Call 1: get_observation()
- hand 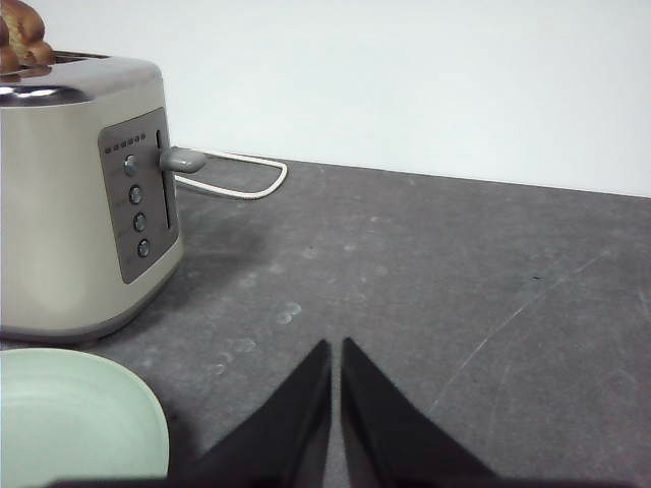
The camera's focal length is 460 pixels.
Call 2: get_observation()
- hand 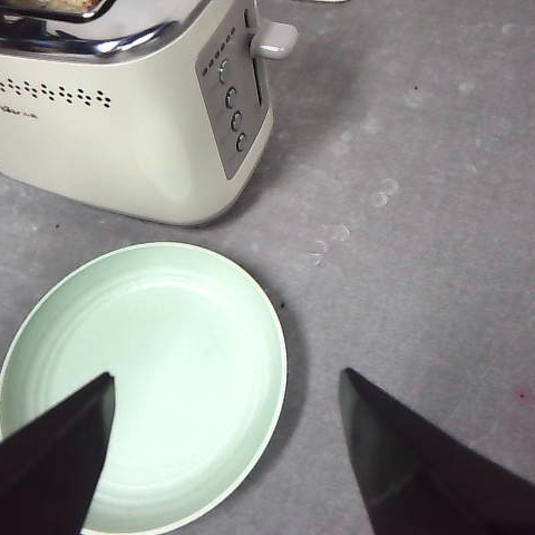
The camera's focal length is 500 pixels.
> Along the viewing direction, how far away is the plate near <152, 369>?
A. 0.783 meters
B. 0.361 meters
B. 0.361 meters
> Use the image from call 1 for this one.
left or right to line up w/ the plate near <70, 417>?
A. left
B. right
A. left
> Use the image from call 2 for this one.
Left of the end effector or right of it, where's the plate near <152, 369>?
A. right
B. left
B. left
